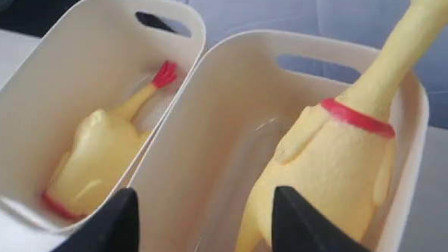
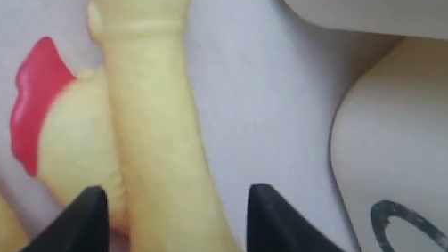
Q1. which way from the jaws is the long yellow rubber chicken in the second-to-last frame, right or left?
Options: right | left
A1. right

